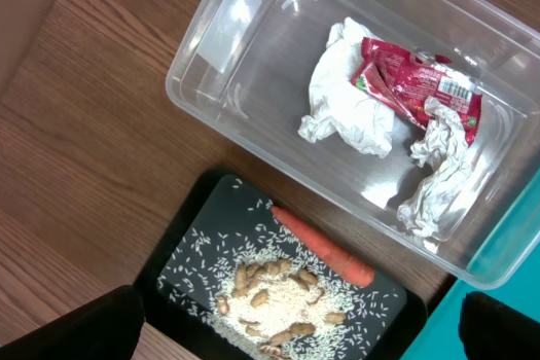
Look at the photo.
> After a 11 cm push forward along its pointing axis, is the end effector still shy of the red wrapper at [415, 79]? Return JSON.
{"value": true}
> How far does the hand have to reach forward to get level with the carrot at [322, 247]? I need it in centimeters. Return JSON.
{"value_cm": 21.2}
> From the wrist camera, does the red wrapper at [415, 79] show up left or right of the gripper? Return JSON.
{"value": "right"}
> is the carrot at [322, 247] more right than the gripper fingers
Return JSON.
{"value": true}
